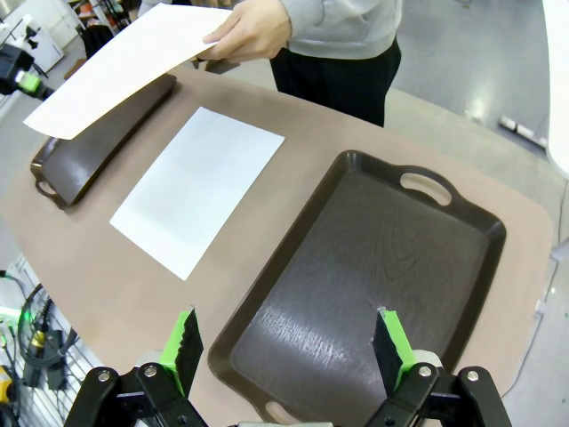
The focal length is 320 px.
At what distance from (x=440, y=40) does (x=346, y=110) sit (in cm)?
179.1

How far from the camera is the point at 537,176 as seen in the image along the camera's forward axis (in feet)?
4.456

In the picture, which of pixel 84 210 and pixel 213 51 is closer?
pixel 213 51

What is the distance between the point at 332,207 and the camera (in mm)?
475

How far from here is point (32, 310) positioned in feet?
2.087

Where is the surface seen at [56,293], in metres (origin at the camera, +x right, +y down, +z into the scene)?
(-0.446, 0.139, 0.502)

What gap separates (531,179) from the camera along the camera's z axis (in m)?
1.359

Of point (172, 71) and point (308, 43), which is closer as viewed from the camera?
point (308, 43)

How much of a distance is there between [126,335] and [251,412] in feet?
0.759

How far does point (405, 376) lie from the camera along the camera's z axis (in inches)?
3.67

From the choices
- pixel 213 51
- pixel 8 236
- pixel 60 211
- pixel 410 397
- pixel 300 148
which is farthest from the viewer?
pixel 8 236

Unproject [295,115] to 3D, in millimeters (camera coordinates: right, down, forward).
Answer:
(19, -196, 570)

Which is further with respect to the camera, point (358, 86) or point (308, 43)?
point (358, 86)

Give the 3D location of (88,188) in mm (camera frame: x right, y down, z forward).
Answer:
(-413, -71, 584)

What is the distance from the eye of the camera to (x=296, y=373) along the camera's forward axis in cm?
38.7

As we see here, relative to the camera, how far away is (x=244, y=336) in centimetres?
41.7

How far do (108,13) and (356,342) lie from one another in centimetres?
308.1

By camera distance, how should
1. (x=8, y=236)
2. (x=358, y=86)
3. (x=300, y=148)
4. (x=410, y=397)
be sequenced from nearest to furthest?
(x=410, y=397), (x=300, y=148), (x=358, y=86), (x=8, y=236)

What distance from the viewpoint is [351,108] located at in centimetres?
77.1

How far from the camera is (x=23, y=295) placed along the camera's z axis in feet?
2.128

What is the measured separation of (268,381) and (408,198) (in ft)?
1.080

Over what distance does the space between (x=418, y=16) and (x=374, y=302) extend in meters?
2.566

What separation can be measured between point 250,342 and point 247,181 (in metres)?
0.256
